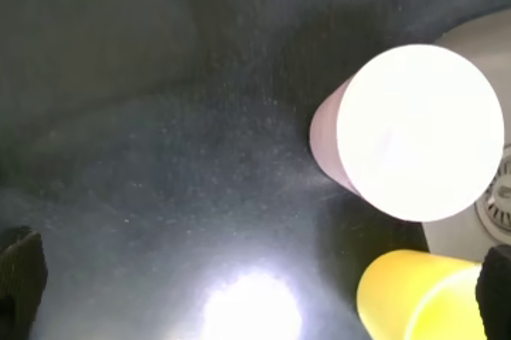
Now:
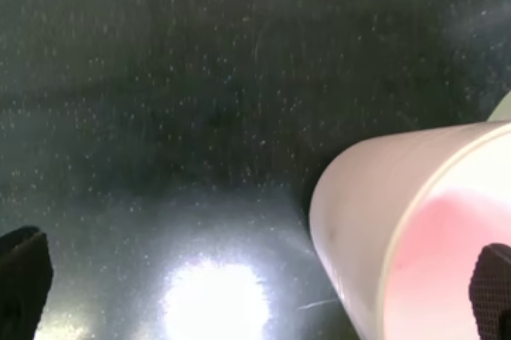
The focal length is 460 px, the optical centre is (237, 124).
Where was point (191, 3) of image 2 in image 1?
[222, 26]
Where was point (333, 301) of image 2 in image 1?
[332, 195]
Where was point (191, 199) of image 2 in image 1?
[237, 141]
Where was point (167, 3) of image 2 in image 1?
[208, 28]
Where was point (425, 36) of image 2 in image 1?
[365, 28]
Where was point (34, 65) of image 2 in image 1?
[137, 72]
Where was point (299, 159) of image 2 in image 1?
[298, 110]
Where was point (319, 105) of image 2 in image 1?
[306, 77]
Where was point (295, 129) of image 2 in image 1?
[293, 93]
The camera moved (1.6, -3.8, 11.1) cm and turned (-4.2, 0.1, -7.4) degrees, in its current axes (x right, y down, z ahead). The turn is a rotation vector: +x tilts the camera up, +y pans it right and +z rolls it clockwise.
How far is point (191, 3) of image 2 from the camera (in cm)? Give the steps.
In image 1: (222, 26)
Lens distortion: small
Corrected for the turn = (222, 26) rotated by (4.2, -0.1, 7.4) degrees = (236, -11)
Shift in x = 236 − 191 = 45 px
Pixels from centre = 236 − 237 = -1 px
Depth = (focal length × move right − pixels from centre × move ahead) / shift = (460 × 1.6 − (-1) × 11.1) / 45 = (736 − (-11.1)) / 45 = 747.1 / 45 = 16.6 cm
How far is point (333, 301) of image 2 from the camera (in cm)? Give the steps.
In image 1: (332, 195)
Lens distortion: small
Corrected for the turn = (332, 195) rotated by (4.2, -0.1, 7.4) degrees = (323, 172)
Shift in y = 172 − 301 = -129 px
Pixels from centre = 172 − 124 = 48 px
Depth = (focal length × move down − pixels from centre × move ahead) / shift = (460 × (-3.8) − 48 × 11.1) / (-129) = (-1748 − 532.8) / (-129) = -2280.8 / (-129) = 17.7 cm
